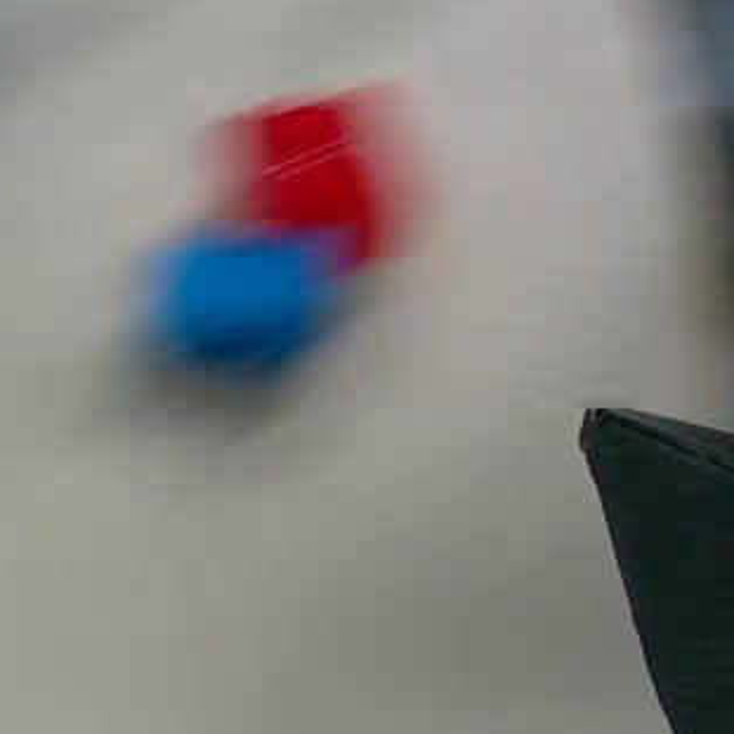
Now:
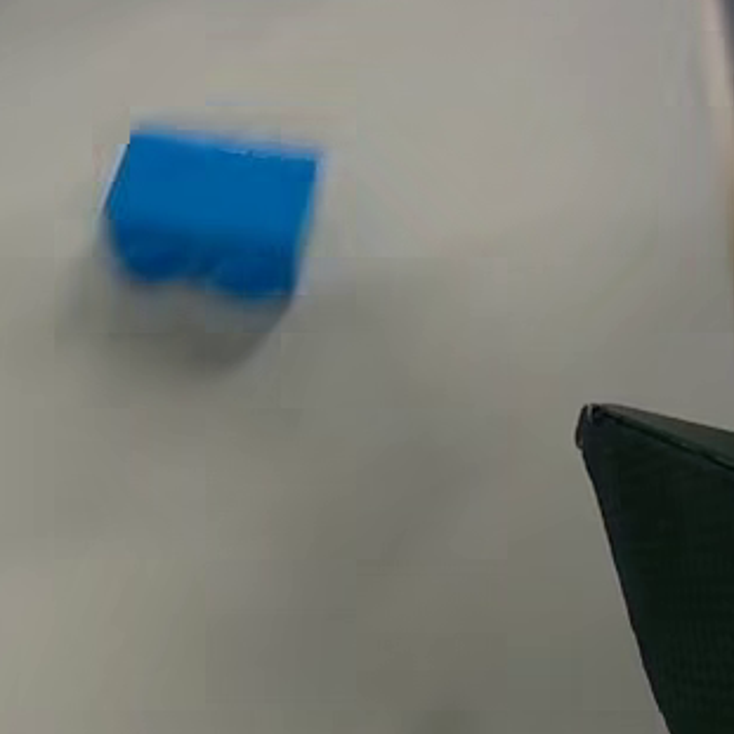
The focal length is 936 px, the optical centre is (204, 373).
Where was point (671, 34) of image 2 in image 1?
[652, 106]
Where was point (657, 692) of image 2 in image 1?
on the gripper
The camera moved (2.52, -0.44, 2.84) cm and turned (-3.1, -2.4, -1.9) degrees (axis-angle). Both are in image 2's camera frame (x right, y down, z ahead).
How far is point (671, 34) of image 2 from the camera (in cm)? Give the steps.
In image 1: (652, 106)
Lens distortion: too large to triangulate
Depth by eye ≈ 18.1 cm
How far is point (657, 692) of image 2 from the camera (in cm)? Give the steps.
In image 1: it moves with the camera, so can't triangulate
Depth by eye ≈ 8.7 cm
